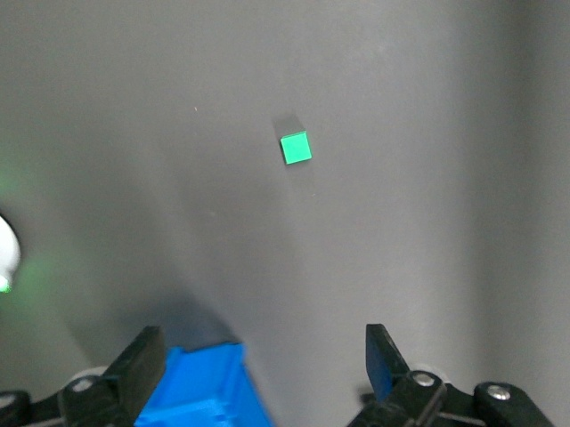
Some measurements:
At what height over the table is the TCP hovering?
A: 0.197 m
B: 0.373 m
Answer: B
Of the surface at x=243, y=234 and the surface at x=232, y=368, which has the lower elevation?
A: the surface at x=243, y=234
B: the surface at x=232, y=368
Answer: A
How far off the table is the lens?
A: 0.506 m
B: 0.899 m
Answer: A
